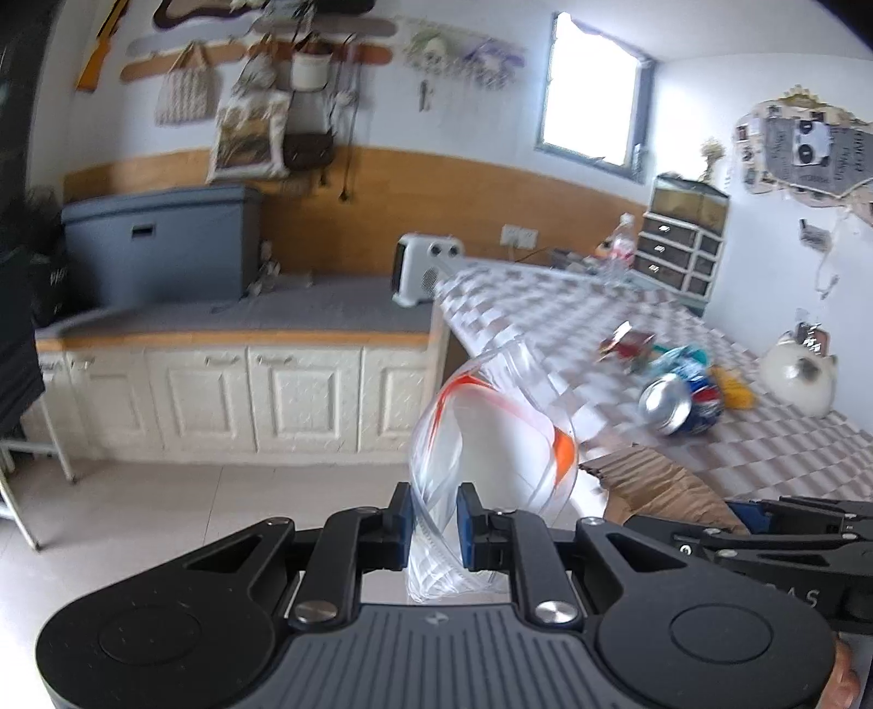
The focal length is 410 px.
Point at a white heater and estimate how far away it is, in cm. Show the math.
Pixel: (426, 268)
Edges: (424, 302), (430, 235)
Span in pixels = √((430 − 424)² + (302 − 235)²) = 67 px
True span ≈ 22.0 cm
Depth = focal length × true span ÷ span in pixels = 410 × 22.0 ÷ 67 = 134.6 cm
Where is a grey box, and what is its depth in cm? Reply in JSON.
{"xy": [159, 246], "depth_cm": 101.3}
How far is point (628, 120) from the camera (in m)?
1.553
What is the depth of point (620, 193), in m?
1.651
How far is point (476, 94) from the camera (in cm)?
131.1
